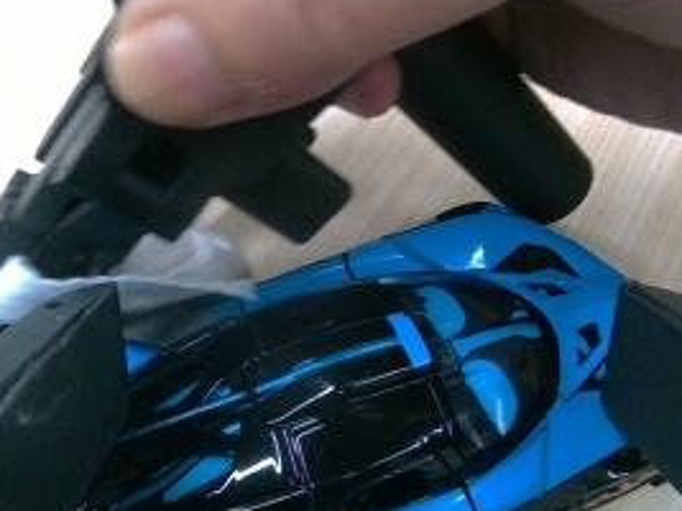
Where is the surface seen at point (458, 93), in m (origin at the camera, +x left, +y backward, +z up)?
(-0.024, -0.117, 0.033)

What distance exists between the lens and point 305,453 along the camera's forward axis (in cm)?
9.4

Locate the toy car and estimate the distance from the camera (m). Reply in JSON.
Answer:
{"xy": [330, 402], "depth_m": 0.099}

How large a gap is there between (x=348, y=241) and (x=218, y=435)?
3.13 inches

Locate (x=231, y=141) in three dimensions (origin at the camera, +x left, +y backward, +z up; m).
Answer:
(0.016, -0.080, 0.016)

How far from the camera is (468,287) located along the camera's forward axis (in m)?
0.117

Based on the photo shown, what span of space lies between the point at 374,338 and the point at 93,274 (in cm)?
5.4

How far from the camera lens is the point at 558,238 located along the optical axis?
12.8cm

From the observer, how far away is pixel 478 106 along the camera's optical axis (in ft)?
0.393

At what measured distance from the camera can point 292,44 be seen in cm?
6.7

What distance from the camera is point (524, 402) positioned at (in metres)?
0.103

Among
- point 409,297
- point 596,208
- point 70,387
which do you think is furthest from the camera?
point 596,208

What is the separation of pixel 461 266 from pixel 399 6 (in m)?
0.065

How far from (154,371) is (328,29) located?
0.201ft

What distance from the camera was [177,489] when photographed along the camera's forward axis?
0.082m

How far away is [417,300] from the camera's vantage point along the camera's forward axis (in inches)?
4.48

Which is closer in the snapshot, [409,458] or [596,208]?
[409,458]

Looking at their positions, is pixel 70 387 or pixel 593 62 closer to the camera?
pixel 70 387
